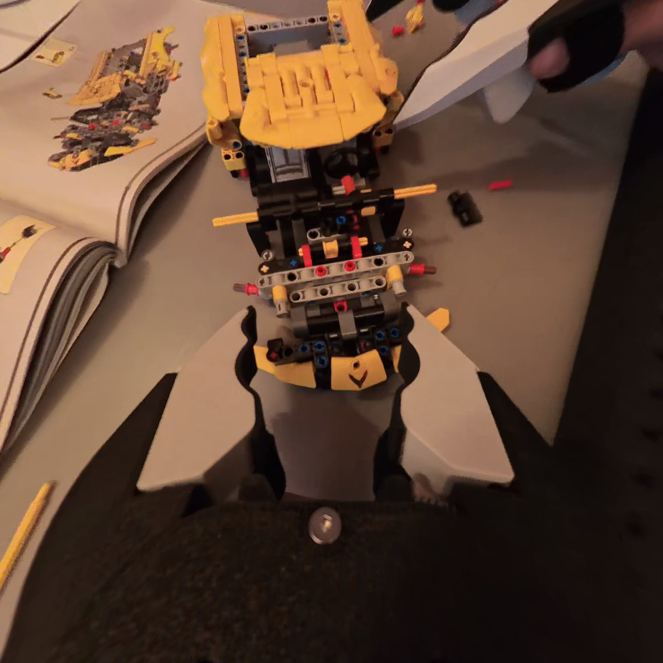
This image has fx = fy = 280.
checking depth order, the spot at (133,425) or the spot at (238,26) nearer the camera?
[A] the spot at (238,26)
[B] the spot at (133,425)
B
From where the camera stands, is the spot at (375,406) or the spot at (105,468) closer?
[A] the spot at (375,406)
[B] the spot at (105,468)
B
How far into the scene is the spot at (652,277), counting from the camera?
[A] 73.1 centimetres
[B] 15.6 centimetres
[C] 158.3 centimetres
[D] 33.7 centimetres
B
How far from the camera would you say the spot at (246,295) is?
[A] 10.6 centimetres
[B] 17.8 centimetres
B
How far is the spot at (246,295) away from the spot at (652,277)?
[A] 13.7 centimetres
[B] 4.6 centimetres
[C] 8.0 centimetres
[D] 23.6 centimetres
D
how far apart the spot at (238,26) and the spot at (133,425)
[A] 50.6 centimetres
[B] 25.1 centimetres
B
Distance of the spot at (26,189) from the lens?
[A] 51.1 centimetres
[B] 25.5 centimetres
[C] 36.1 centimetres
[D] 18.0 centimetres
D
